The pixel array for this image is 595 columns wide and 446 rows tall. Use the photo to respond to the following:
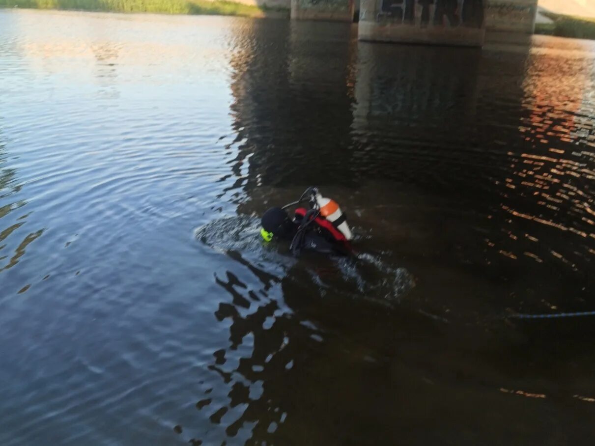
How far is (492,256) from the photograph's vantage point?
7.95m

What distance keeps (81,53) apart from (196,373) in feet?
79.4

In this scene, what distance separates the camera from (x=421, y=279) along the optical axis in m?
7.19

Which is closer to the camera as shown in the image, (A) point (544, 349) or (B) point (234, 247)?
(A) point (544, 349)

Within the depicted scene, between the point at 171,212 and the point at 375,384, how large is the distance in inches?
193

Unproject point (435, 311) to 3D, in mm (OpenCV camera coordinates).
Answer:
(1603, 1027, 6484)

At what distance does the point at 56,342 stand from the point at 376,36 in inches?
1522

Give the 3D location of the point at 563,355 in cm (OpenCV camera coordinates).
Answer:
(277, 139, 579)

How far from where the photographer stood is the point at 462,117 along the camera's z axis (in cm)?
1730

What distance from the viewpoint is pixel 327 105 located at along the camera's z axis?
58.9 feet

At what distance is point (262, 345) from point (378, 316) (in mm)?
1406

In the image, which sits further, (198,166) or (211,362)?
(198,166)

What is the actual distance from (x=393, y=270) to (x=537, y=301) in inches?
70.9

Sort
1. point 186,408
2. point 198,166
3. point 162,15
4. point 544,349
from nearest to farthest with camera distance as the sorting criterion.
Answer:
point 186,408, point 544,349, point 198,166, point 162,15

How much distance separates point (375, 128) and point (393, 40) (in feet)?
91.4

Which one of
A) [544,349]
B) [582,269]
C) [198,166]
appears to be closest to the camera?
[544,349]

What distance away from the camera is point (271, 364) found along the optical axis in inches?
218

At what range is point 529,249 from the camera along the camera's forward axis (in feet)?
26.8

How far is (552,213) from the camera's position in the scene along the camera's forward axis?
9.55 m

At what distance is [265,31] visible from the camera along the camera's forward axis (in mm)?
44679

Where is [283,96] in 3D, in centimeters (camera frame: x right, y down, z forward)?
(-46, -429, 1896)

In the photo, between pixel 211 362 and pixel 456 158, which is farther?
pixel 456 158

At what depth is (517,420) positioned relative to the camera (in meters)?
4.84
